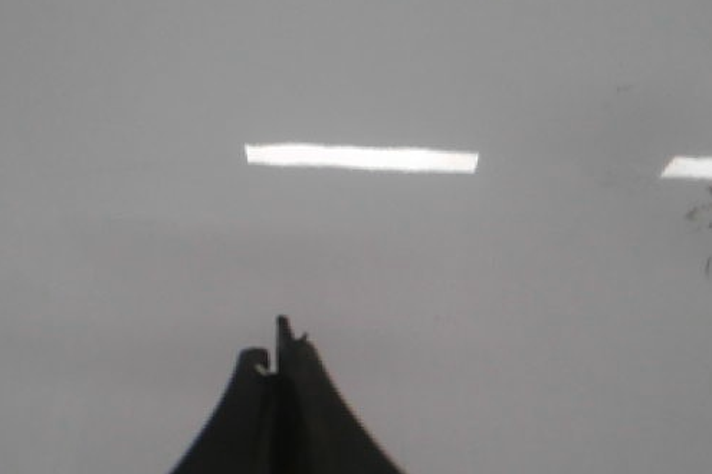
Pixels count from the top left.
Prompt: What lateral correction lines the TCP up with the board near (272, 22)? In millimeters, please.
Response: left 3

Prompt: How much further along its pointing direction must the tool tip go to reach the level of the board near (272, 22)? In millimeters, please. Leave out the unit.
Response: 362

Prompt: For the board near (272, 22), give the up-or-down offset from the gripper's boresight in the wrist image. In millimeters, please.
Response: up 23

